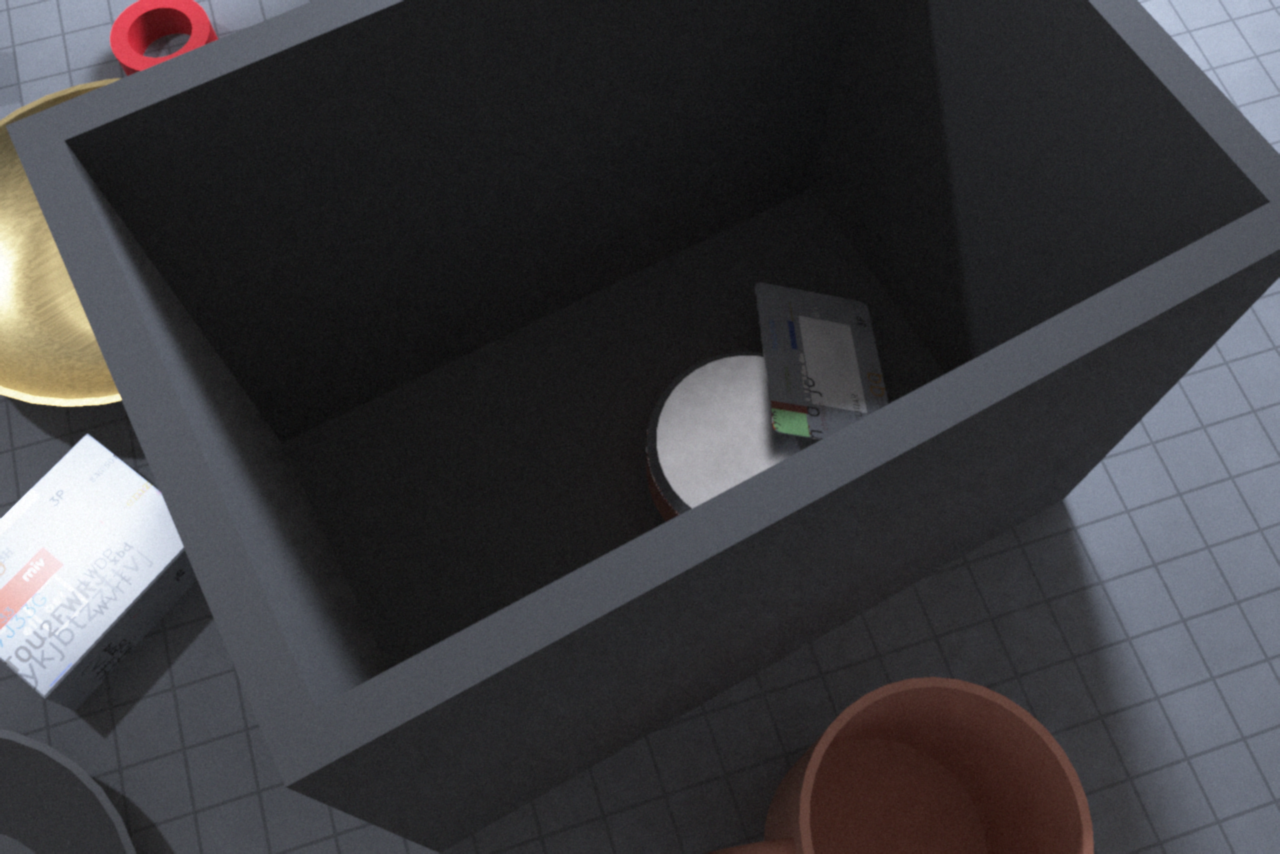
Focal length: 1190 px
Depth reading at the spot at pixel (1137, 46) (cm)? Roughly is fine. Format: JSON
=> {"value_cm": 34}
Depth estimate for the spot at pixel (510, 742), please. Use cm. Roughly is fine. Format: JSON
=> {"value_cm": 35}
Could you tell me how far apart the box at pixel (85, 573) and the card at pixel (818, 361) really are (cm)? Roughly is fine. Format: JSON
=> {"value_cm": 31}
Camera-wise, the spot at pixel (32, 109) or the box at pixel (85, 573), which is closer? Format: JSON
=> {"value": "box at pixel (85, 573)"}
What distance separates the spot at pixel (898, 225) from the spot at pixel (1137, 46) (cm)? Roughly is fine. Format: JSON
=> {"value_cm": 18}
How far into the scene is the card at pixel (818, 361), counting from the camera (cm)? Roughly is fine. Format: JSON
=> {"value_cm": 51}
